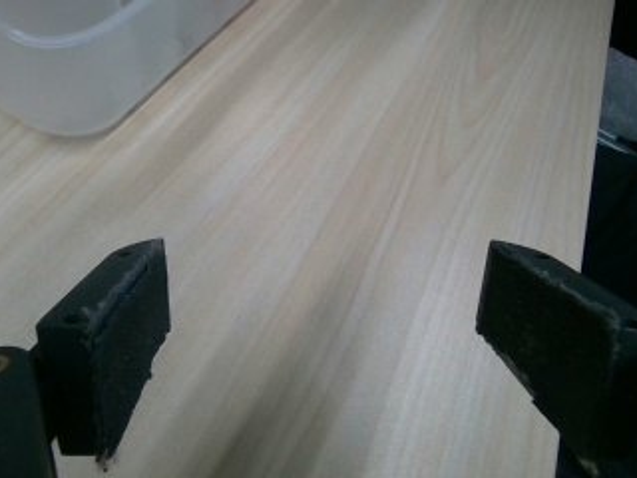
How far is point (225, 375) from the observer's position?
0.438ft

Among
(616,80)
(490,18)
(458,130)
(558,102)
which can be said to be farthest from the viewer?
(616,80)

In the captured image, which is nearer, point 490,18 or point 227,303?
point 227,303

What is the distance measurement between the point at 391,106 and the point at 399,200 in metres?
0.055

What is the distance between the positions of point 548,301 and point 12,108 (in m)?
0.169

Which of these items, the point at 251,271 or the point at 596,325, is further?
the point at 251,271

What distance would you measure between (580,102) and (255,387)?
9.52 inches

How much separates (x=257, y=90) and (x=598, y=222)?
0.264m

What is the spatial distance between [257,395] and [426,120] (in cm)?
15.2

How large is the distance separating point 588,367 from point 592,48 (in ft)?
0.958

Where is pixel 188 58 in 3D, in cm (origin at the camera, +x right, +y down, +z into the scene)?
(-6.0, -8.3, 19.4)

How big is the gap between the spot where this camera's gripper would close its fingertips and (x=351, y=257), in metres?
0.053

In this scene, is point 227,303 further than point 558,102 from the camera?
No

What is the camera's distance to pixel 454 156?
20.8 centimetres

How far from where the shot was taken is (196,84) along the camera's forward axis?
0.188 meters

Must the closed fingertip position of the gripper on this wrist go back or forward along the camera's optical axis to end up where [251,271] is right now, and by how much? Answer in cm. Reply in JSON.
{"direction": "forward", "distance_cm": 3.8}

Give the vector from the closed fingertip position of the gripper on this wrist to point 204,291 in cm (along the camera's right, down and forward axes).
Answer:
(-4.0, 1.0, 3.0)

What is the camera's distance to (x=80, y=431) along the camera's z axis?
6.3 centimetres

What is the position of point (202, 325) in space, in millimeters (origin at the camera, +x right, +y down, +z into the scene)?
(-38, 28, 139)

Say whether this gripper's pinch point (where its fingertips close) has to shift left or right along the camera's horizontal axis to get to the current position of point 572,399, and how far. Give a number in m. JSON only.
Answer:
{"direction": "right", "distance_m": 0.040}

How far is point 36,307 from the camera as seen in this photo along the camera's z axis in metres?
0.127

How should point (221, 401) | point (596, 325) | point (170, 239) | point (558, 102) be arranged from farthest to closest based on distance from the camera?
1. point (558, 102)
2. point (170, 239)
3. point (221, 401)
4. point (596, 325)

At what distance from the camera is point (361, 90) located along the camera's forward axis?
21.3 cm

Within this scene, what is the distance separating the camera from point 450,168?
8.00 inches

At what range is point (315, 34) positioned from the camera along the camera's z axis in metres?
0.226

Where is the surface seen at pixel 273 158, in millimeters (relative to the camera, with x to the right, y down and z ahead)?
(-19, -34, 179)

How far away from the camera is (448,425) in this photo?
0.145 m
